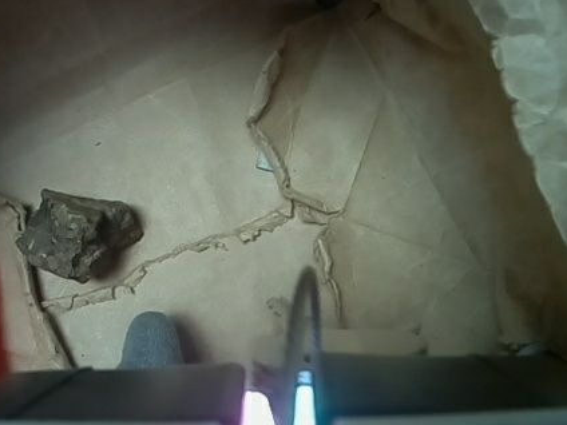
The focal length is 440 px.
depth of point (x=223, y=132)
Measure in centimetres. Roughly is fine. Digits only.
17
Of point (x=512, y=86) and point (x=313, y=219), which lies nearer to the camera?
point (x=512, y=86)
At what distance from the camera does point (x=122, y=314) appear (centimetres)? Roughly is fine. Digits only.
16
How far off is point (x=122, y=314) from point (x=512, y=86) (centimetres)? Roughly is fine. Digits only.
15
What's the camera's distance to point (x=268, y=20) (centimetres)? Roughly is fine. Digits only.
18
